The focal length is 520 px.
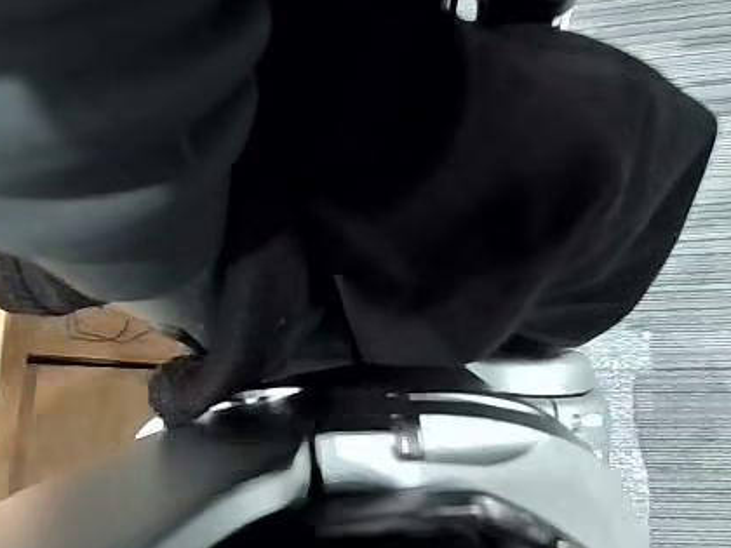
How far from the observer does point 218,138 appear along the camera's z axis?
6.1cm

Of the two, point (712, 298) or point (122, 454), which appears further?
point (712, 298)

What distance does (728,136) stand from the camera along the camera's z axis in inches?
27.09

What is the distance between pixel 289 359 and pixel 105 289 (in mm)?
33

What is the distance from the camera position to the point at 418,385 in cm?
10.6

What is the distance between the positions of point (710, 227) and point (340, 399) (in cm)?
73.3

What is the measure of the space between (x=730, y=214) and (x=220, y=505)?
30.64 inches

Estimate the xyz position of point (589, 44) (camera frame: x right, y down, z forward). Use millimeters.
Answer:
(37, -38, 89)

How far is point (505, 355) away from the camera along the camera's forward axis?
13.8 cm

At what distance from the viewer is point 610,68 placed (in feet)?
0.29

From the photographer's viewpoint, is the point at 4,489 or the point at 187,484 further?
the point at 4,489

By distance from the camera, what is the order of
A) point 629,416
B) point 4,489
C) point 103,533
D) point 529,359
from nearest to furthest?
point 103,533
point 529,359
point 4,489
point 629,416

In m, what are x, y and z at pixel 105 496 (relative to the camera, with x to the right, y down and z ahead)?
(-0.034, 0.029, 0.066)

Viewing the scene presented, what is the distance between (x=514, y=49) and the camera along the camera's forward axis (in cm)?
8.2

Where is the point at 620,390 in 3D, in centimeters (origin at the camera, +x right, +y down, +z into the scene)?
(31.1, 14.3, 67.1)

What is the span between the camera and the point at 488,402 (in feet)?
0.30

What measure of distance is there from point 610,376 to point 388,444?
0.67 meters

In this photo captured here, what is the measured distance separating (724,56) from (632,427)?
484mm

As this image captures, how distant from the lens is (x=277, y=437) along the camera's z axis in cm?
7.9

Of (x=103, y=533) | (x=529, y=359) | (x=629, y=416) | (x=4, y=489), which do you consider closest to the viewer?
(x=103, y=533)

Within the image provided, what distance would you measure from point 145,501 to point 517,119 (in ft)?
0.25

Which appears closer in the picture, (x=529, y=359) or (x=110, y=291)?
(x=110, y=291)

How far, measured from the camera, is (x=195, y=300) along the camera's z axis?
0.270 feet
